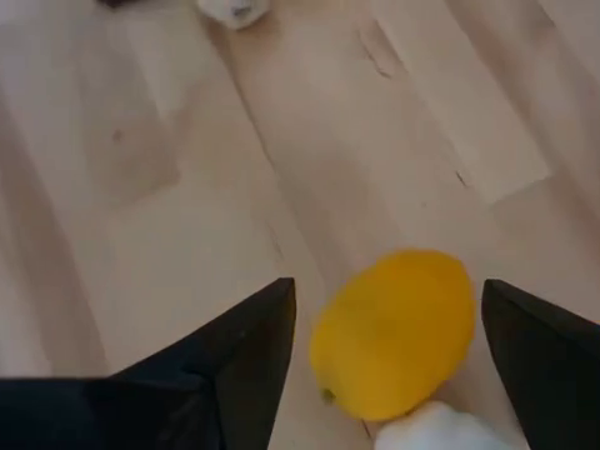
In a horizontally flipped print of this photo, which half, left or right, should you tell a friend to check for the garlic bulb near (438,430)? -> left
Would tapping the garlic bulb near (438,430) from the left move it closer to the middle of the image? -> no
